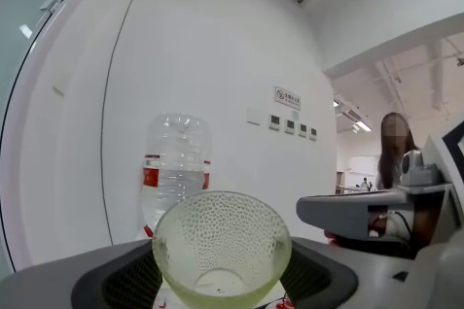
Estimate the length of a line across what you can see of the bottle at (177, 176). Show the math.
Real span: about 21.9 cm
Edge pixels: (144, 173), (208, 179)
Span in pixels = sqrt((208 - 144)^2 + (179 - 173)^2) = 64 px
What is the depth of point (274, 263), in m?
0.09
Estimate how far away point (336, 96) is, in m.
3.01
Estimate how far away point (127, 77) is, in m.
0.59
